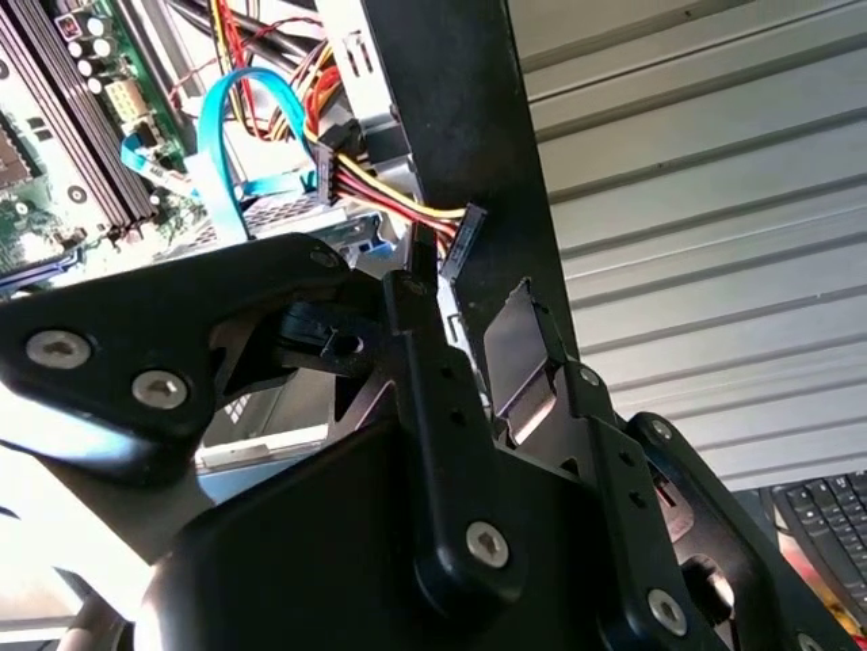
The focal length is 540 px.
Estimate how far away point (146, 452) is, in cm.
6.5
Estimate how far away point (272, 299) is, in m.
0.094
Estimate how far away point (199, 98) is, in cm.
29.5
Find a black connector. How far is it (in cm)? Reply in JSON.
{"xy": [463, 243], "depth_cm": 15.1}
